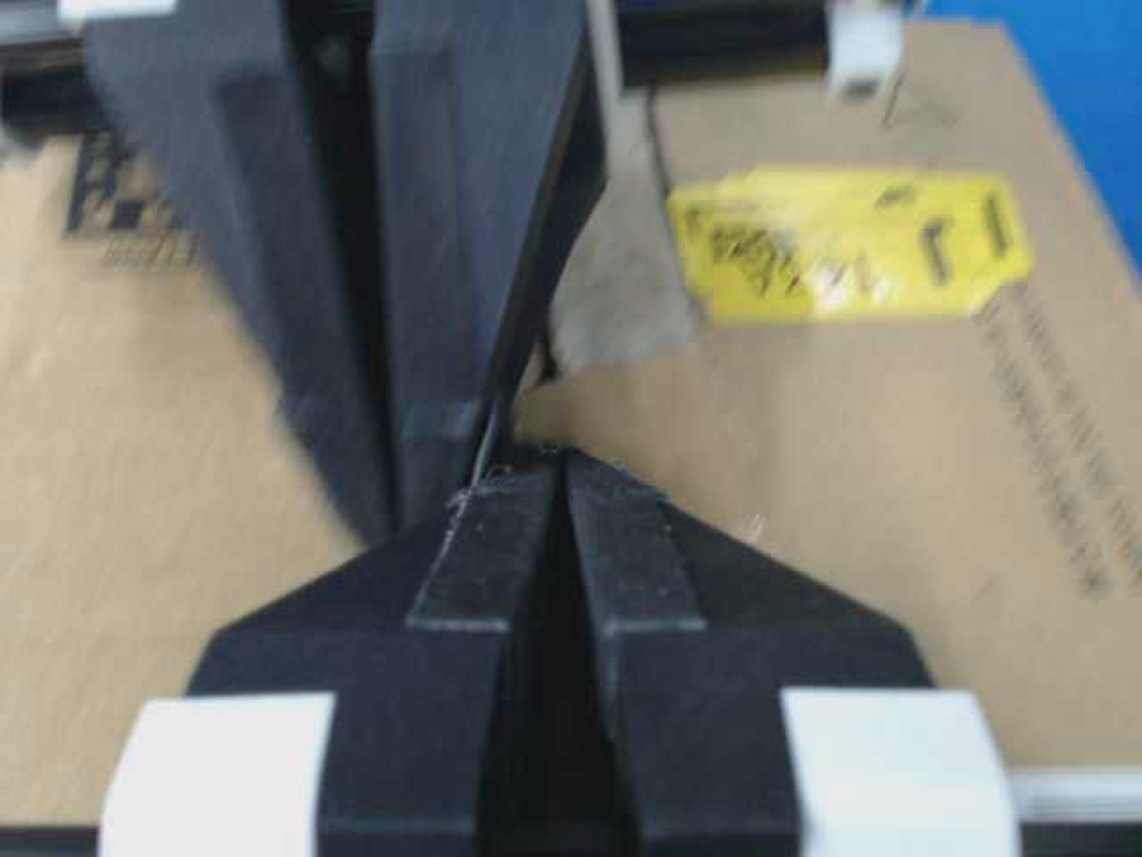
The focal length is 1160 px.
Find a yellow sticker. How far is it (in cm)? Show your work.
Position in the image: (787, 245)
Opposite edges: (679, 247), (1027, 238)
Size in the image = √((1027 − 679)² + (247 − 238)²) = 348 px
Actual size ≈ 6.2 cm
Depth = focal length × actual size / size in the image = 1160 × 6.2 / 348 = 20.7 cm
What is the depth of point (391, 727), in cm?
8.3
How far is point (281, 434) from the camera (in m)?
0.179
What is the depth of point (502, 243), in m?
0.133
